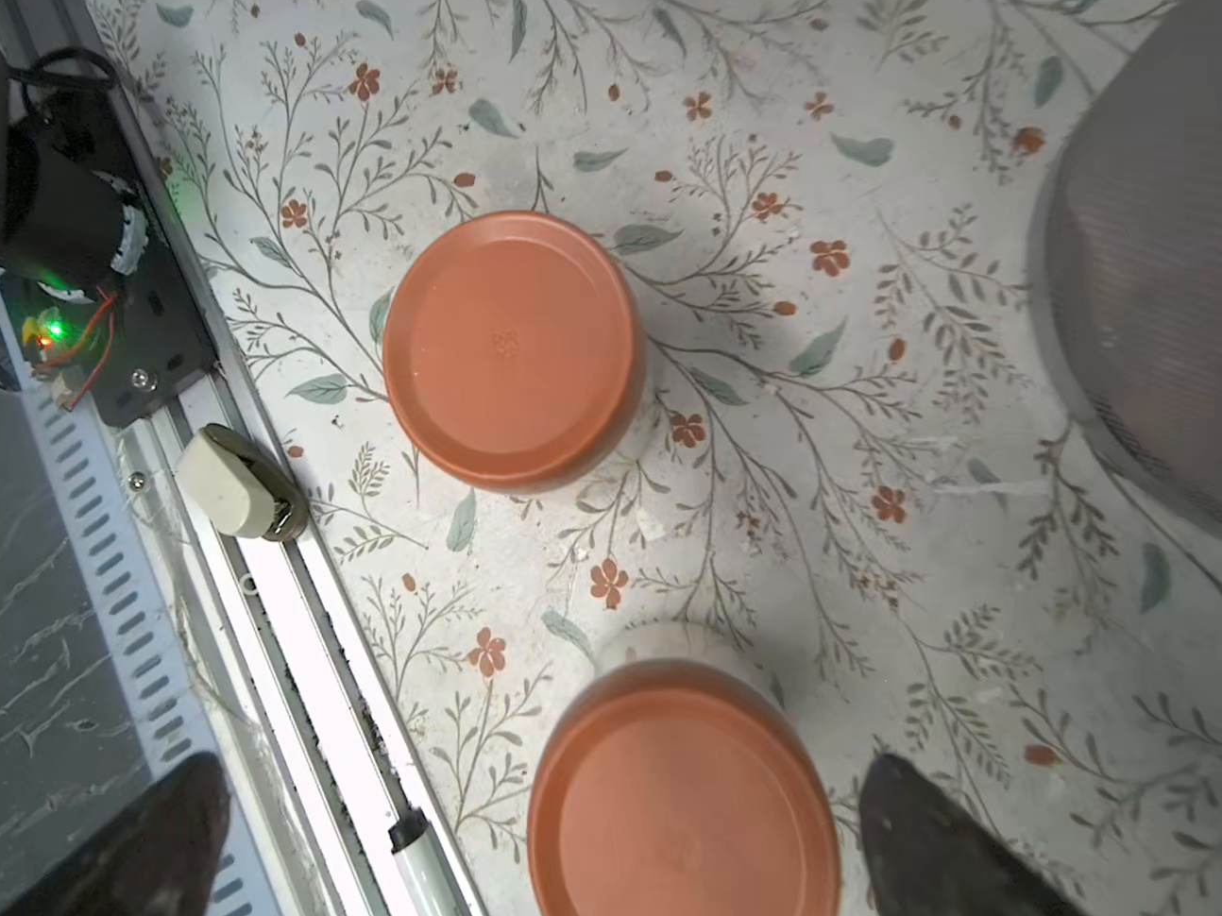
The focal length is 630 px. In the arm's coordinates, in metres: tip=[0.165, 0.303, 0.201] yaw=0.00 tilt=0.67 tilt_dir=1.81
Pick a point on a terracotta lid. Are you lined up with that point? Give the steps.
Terracotta lid: at (514, 336)
Going straight down, the gripper lands at: (611, 685)
Error right in the image: about -0.028 m
Error up in the image: about 0.095 m
Image right, in the arm's axes = (cos(yaw), sin(yaw)) = (cos(0.00), sin(0.00)) = (1.000, 0.000)
Image up, in the arm's axes = (-sin(yaw), cos(yaw)) = (0.000, 1.000)
Move = error right * image right + error up * image up = -0.028 * (1.000, 0.000) + 0.095 * (0.000, 1.000) = (-0.028, 0.095) m
Goal = tip + move = (0.165, 0.303) + (-0.028, 0.095) = (0.137, 0.398) m
Distance to move = sqrt((-0.028)^2 + 0.095^2) = 0.099 m
Lined up (within 0.02 m)? 0.099 >= 0.02, so no
